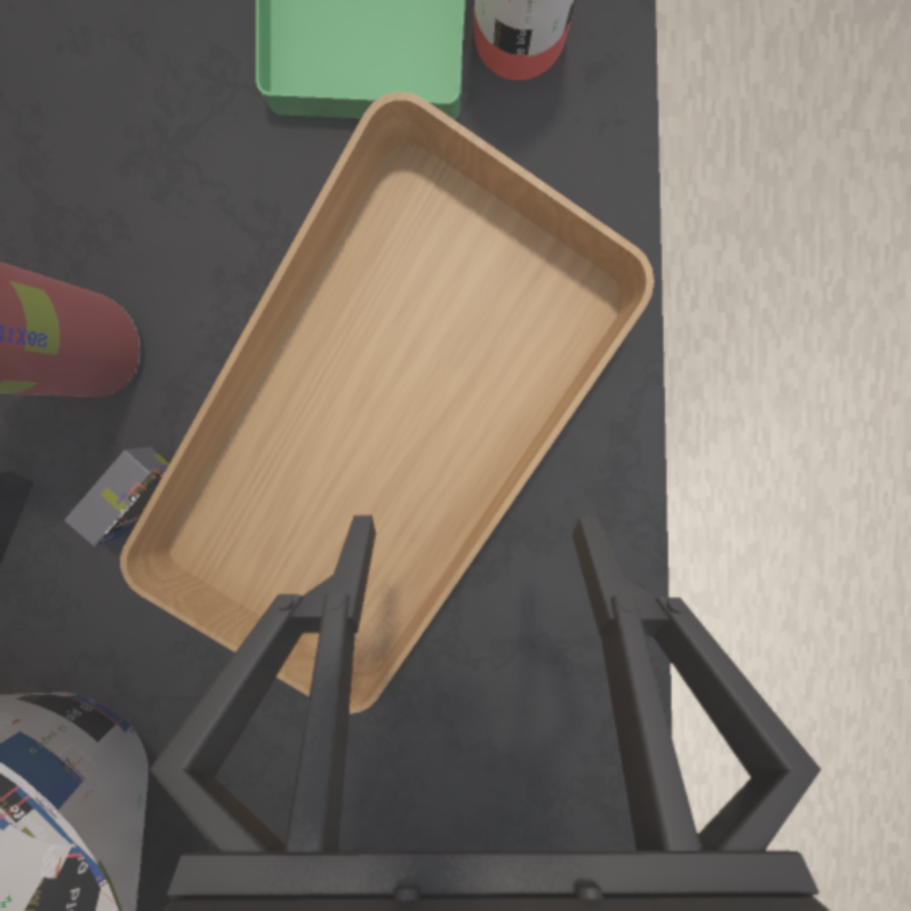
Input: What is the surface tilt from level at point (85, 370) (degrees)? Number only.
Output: 90
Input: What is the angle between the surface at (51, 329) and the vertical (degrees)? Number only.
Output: 0
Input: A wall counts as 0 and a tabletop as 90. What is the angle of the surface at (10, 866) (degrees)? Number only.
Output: 37
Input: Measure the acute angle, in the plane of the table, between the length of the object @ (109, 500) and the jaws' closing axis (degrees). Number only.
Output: 47
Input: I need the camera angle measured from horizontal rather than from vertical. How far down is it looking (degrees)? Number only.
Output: 83
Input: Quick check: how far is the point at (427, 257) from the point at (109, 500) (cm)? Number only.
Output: 25
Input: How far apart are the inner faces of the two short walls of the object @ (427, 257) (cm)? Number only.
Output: 31
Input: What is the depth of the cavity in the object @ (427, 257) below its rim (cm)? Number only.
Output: 3
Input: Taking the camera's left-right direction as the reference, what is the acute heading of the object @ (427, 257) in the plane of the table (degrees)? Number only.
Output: 57
